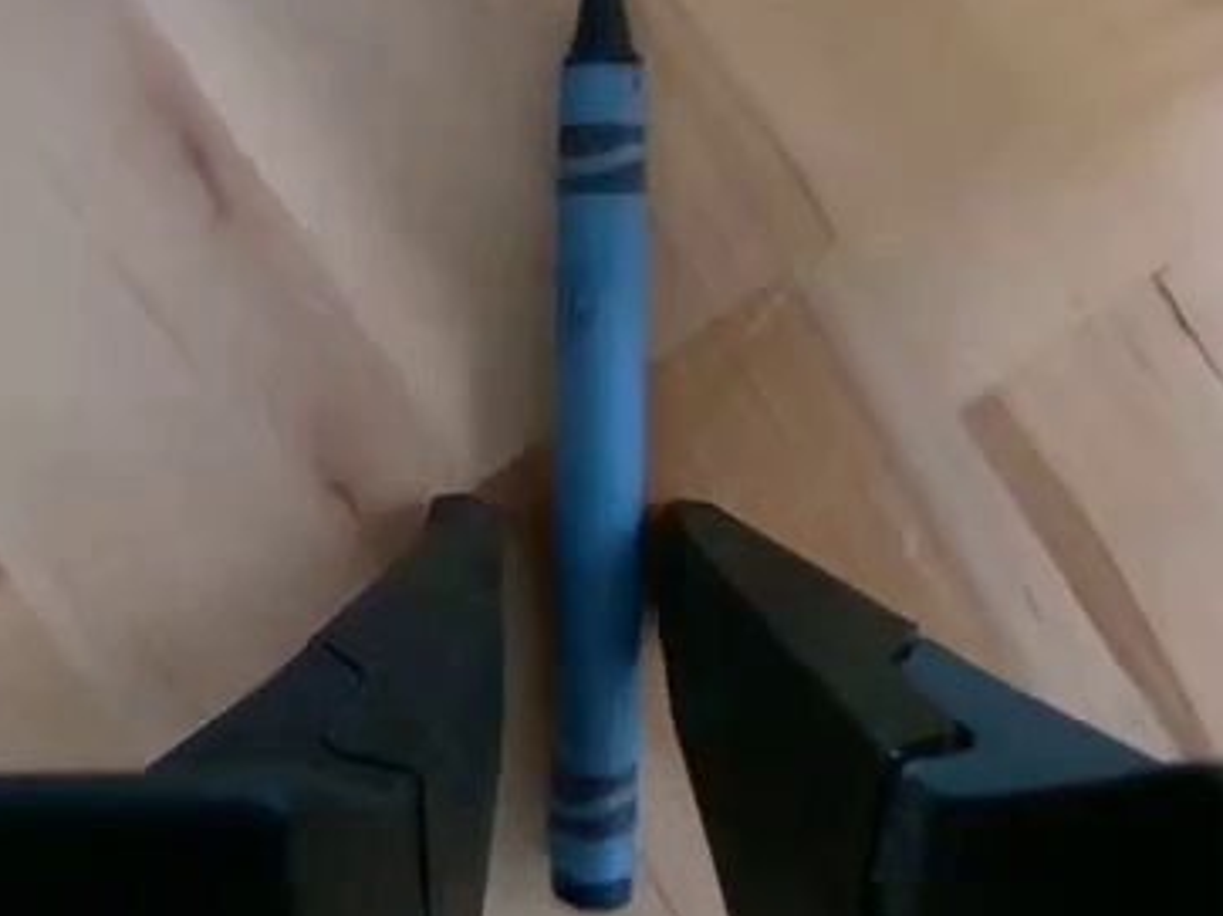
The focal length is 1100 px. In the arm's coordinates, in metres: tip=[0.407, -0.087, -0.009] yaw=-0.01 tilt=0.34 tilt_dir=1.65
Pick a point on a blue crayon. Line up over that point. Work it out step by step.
Blue crayon: pixel (596, 356)
Spot straight below the gripper: (596, 541)
Gap right in the image ≈ 0.000 m
Gap up in the image ≈ 0.018 m
Image right, in the arm's axes = (cos(yaw), sin(yaw)) = (cos(-0.01), sin(-0.01)) = (1.000, -0.010)
Image up, in the arm's axes = (-sin(yaw), cos(yaw)) = (0.010, 1.000)
Move = gap right · image right + gap up · image up = 0.000 · (1.000, -0.010) + 0.018 · (0.010, 1.000) = (0.000, 0.018) m
Target = tip + move = (0.407, -0.087) + (0.000, 0.018) = (0.407, -0.069) m
Distance to move = √(0.000² + 0.018²) = 0.018 m
Lined up to begin with (within 0.02 m)? 0.018 < 0.02, so yes
